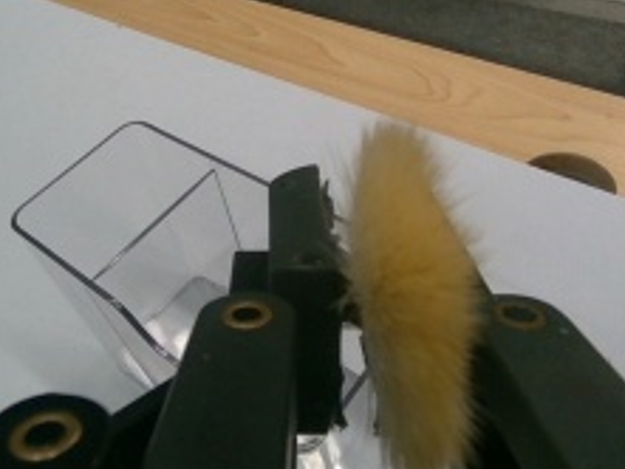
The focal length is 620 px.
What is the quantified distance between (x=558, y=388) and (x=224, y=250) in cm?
19.0

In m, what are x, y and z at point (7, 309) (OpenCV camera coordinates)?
(-0.155, 0.038, 0.308)

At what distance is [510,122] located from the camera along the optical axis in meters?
0.378

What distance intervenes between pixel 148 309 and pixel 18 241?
0.486 ft

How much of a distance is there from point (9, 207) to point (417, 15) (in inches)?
55.64

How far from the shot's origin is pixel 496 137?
0.373 m

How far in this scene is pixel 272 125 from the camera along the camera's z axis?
37.3 centimetres

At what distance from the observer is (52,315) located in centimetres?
30.3

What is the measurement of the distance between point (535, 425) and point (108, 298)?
14.2 centimetres

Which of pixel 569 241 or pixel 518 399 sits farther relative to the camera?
pixel 569 241

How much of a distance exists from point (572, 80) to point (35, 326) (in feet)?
4.347

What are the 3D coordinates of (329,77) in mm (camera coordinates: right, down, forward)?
(12, -112, 431)

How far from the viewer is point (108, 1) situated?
1.783ft

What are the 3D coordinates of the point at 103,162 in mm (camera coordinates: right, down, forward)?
(-78, -27, 224)

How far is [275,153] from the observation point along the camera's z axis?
1.173 ft

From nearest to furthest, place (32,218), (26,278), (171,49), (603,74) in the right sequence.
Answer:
(32,218)
(26,278)
(171,49)
(603,74)

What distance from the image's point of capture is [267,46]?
0.467 metres

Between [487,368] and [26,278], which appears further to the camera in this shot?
[26,278]

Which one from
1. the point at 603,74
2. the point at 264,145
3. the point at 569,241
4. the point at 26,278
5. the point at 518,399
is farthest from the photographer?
the point at 603,74

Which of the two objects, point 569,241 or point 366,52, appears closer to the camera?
point 569,241

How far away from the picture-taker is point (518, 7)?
1550mm

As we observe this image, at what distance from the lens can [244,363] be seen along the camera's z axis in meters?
0.069

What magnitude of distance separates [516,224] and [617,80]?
1.226 m
